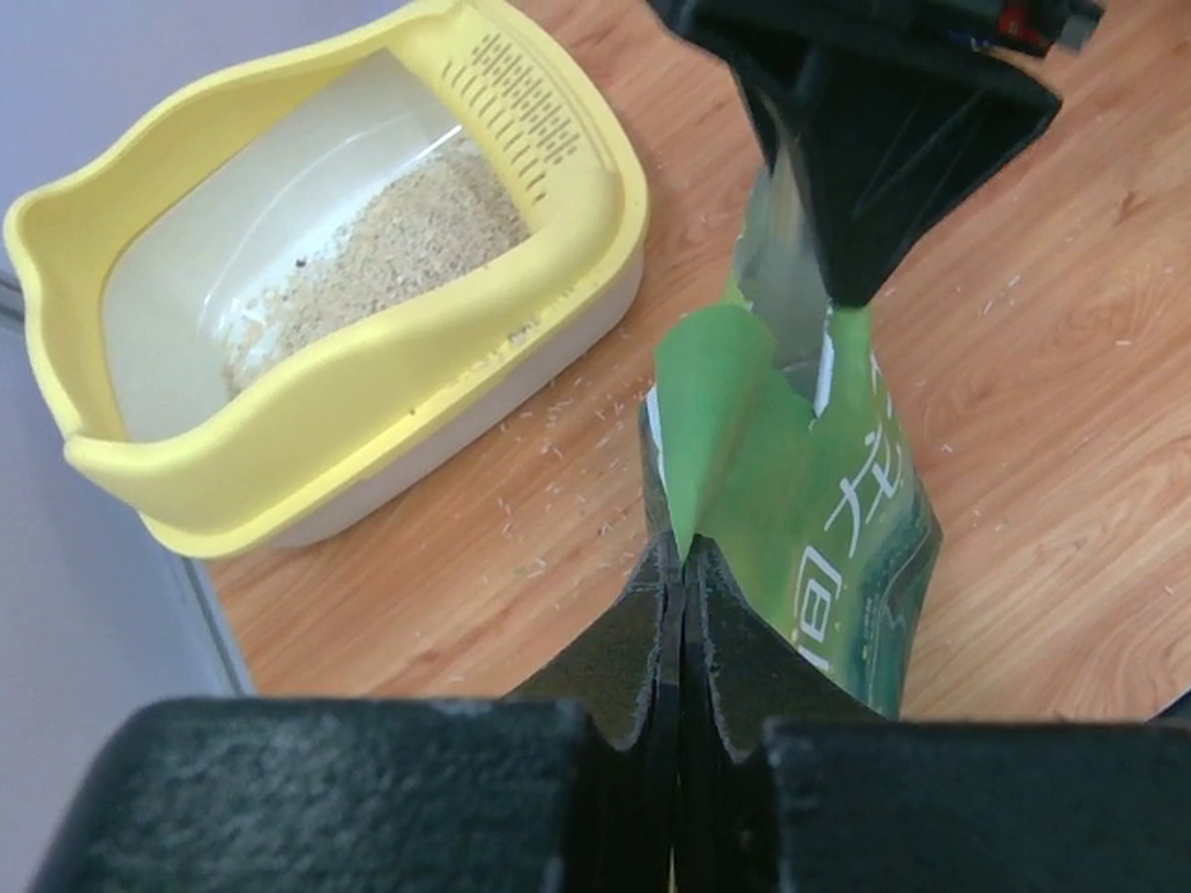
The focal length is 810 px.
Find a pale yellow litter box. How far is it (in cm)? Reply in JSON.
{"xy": [185, 227], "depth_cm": 56.2}
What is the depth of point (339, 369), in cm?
39.7
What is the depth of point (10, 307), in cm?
64.3
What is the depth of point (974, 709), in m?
0.395
